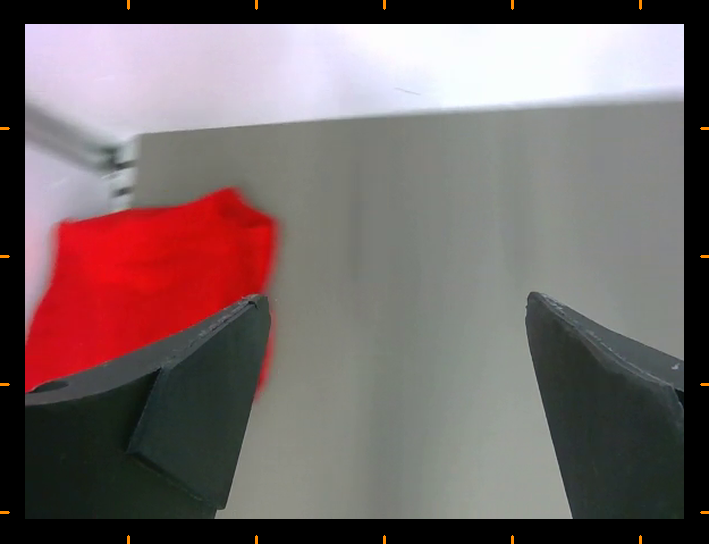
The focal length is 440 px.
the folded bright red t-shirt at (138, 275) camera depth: 40 centimetres
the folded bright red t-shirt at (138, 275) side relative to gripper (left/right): left
